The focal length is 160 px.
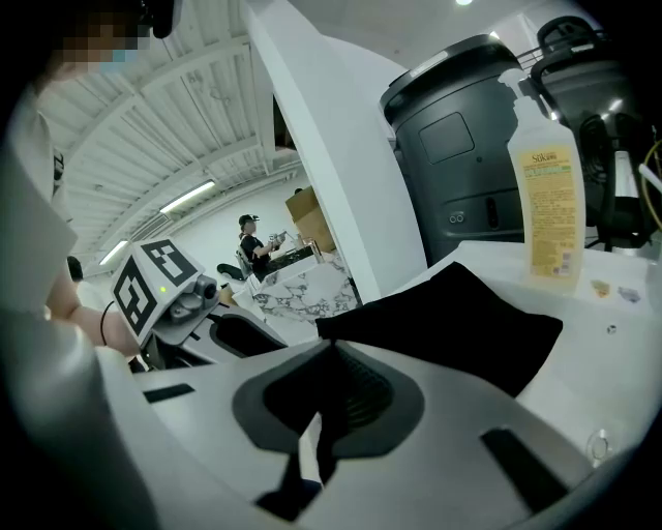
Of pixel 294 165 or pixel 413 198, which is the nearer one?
pixel 413 198

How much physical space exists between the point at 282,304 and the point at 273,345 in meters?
0.59

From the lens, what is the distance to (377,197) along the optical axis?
0.46 metres

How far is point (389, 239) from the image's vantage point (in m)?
0.50

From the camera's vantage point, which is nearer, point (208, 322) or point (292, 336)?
point (208, 322)

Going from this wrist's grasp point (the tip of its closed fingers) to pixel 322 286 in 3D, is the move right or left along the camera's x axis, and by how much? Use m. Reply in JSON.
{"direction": "left", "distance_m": 0.054}

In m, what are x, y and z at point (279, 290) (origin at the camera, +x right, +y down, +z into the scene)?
(-0.261, 0.123, 0.721)

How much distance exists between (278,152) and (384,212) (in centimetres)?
330.0

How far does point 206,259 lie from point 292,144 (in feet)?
10.92

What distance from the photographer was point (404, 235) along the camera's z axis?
0.51 meters

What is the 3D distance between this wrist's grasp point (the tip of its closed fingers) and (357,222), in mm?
400

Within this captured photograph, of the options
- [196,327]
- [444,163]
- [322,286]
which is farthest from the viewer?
[322,286]

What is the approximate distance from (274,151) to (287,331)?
327.7 cm

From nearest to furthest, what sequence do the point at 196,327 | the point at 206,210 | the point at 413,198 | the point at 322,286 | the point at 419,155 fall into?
1. the point at 196,327
2. the point at 419,155
3. the point at 413,198
4. the point at 322,286
5. the point at 206,210

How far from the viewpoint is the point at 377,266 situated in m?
0.50

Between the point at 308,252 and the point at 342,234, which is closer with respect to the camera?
the point at 342,234

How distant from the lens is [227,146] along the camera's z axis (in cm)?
201.2

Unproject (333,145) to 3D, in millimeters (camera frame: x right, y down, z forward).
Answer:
(-2, -356, 402)

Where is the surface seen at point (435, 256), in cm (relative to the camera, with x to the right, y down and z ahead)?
(40.6, -3.4, 56.2)

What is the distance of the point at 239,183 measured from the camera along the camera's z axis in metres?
3.33

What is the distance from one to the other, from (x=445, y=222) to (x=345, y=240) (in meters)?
0.37

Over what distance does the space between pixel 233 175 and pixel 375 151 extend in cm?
380.8

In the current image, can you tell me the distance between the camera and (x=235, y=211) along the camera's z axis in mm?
3381

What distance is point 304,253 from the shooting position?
1610mm

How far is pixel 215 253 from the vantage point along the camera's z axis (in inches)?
131.17

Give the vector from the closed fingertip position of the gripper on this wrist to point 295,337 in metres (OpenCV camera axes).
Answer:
(-0.202, 0.341, 0.676)

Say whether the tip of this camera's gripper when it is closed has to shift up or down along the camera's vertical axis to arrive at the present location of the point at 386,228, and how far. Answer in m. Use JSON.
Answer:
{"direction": "up", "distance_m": 0.171}
